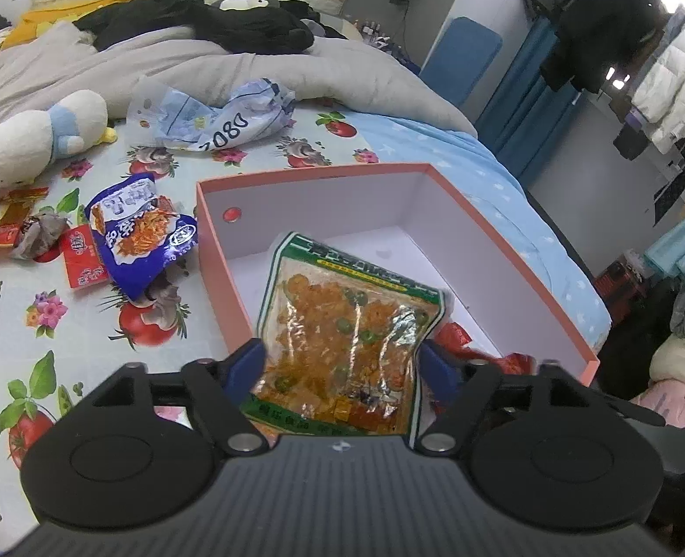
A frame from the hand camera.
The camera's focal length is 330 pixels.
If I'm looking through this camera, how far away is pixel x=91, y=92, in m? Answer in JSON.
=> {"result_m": 0.332}
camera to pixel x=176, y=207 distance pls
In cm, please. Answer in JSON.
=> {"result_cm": 38.5}
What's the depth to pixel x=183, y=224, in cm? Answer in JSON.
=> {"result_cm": 32.4}
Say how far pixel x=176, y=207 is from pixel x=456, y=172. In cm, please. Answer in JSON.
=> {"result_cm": 58.2}
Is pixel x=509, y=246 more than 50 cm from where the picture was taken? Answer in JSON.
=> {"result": false}
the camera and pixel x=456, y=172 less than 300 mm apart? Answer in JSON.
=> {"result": false}
